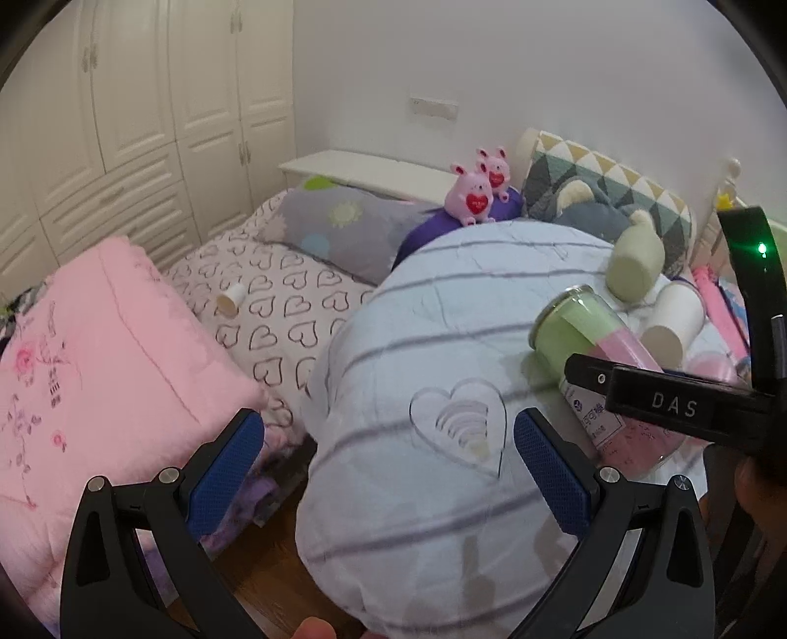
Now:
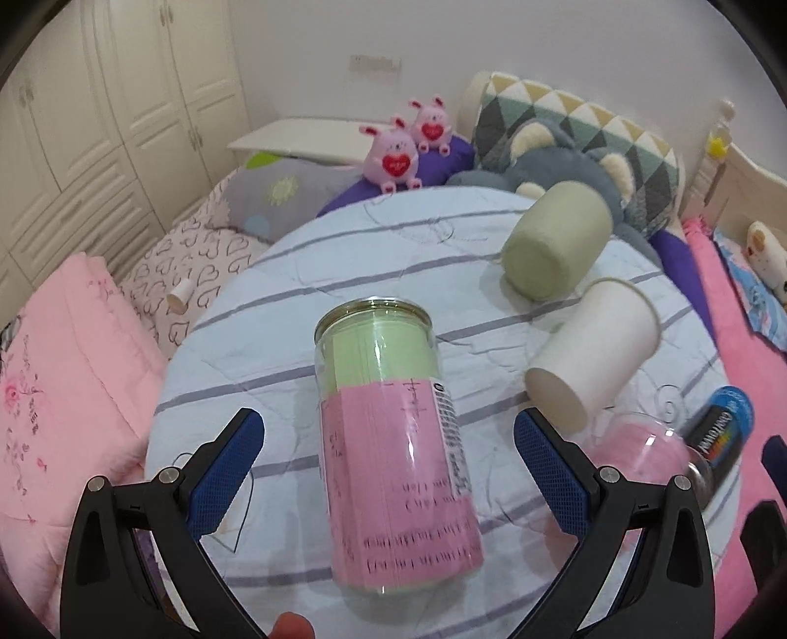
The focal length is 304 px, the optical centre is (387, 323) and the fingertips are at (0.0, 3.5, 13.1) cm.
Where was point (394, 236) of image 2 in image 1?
[532, 250]
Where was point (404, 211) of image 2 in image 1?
[530, 234]
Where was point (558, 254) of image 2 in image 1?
[647, 269]
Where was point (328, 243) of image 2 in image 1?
[488, 246]
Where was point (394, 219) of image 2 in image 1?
[526, 238]
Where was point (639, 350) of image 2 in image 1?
[698, 324]
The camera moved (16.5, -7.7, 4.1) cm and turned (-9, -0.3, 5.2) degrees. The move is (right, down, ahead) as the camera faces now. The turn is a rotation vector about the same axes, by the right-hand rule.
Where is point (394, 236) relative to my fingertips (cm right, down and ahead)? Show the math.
Match in image 1: (532, 250)
Lens distortion: too large to triangulate
Estimated depth ≈ 27.9 cm
Right of the camera ≈ 0.7 cm
Down from the camera ≈ -8.2 cm
Offset = (right, down, depth) - fingertips = (0.7, -8.2, 27.9) - (0.0, 3.5, 13.1) = (0.7, -11.7, 14.8) cm
Would closing now pinch that exact spot? no
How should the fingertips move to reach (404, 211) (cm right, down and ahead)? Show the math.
Match in image 1: (530, 234)
Lens distortion: too large to triangulate
Estimated depth ≈ 30.5 cm
Right of the camera ≈ 1.8 cm
Down from the camera ≈ -11.9 cm
Offset = (right, down, depth) - fingertips = (1.8, -11.9, 30.5) - (0.0, 3.5, 13.1) = (1.8, -15.4, 17.4) cm
Would closing now pinch that exact spot? no
